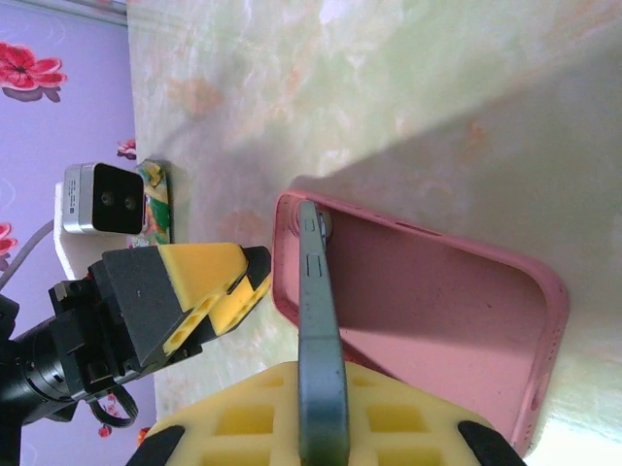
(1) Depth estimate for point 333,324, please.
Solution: about 7.4 cm
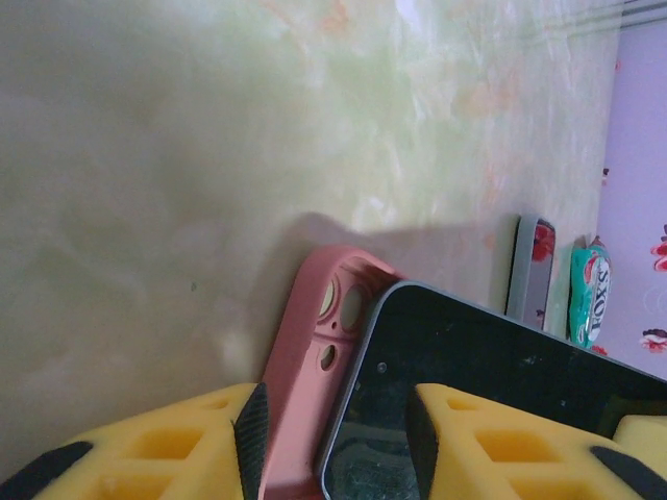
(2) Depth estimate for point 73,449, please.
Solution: about 6.0 cm
